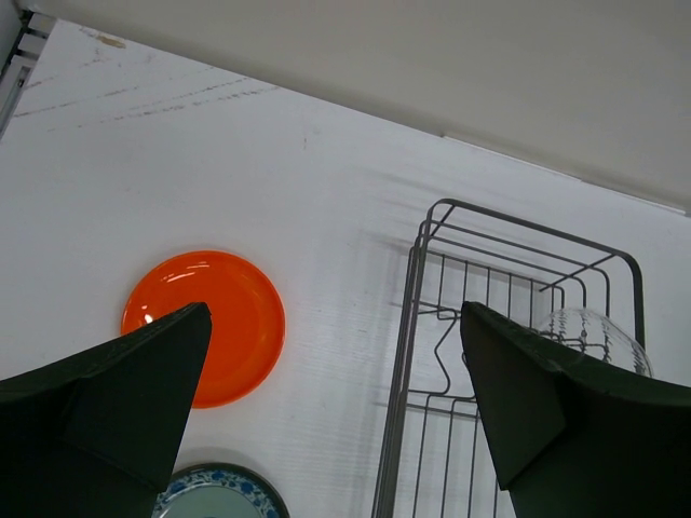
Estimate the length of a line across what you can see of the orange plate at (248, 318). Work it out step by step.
Real span: about 15.4 cm
Edges: (157, 266), (265, 378)
Span in pixels = sqrt((265 - 157)^2 + (378 - 266)^2) = 156 px
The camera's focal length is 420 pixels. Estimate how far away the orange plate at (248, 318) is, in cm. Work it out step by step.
Depth = focal length * real span / span in pixels = 420 * 15.4 / 156 = 41.5 cm
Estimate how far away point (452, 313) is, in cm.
49.9
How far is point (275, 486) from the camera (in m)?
0.401
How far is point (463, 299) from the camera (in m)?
0.508
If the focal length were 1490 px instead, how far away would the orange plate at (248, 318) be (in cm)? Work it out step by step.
Depth = focal length * real span / span in pixels = 1490 * 15.4 / 156 = 147.1 cm
